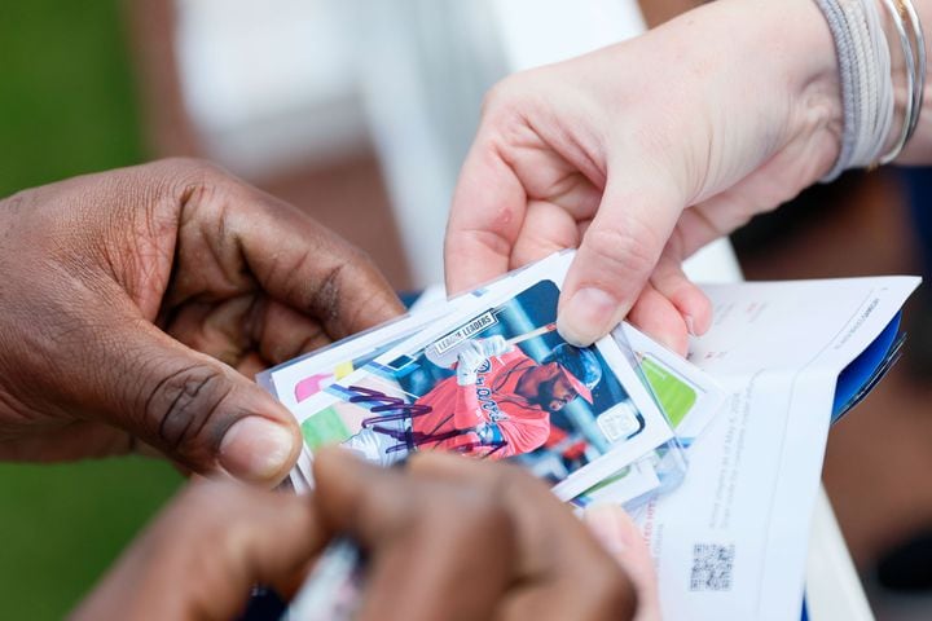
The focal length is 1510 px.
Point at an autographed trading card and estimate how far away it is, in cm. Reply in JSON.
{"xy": [497, 396], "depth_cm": 34.2}
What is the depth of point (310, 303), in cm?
38.8
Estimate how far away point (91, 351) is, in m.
0.34
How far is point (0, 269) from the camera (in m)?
0.36
